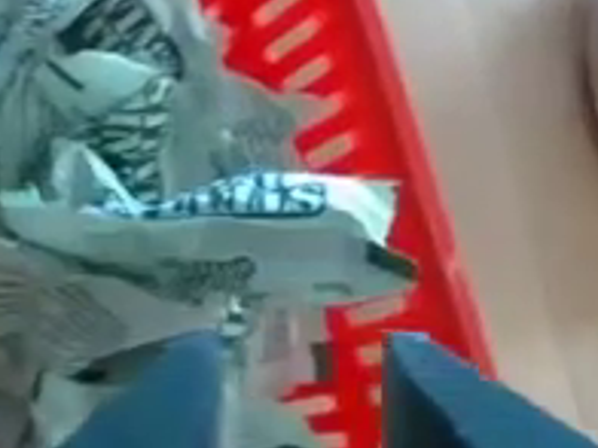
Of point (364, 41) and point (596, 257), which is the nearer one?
point (364, 41)

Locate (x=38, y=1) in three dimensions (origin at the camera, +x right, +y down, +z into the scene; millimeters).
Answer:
(-38, -32, 140)

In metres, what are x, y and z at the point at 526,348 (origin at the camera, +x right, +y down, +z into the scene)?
(0.052, 0.029, 0.232)

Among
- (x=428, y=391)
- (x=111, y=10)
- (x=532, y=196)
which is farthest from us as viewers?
(x=532, y=196)

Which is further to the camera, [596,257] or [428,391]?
[596,257]

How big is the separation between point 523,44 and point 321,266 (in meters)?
0.146

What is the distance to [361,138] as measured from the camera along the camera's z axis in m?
0.165

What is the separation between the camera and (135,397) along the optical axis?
0.086 metres

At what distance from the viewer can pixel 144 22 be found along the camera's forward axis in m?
0.151

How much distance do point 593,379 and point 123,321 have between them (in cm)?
14.4

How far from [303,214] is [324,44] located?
53 mm

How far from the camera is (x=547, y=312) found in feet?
0.778

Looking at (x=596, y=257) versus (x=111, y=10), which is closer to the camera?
(x=111, y=10)

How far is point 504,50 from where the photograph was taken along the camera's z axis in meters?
0.250

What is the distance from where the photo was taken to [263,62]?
0.589 ft

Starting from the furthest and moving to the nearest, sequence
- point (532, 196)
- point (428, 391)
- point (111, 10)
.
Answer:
point (532, 196) > point (111, 10) > point (428, 391)

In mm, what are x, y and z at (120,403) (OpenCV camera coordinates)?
(-15, 15, 84)

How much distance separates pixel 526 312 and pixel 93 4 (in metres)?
0.132

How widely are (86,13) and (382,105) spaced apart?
4.9 cm

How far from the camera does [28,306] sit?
0.131 m

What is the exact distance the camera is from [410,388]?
0.096 metres

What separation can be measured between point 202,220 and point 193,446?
0.170 feet

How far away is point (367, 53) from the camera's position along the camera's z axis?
161mm
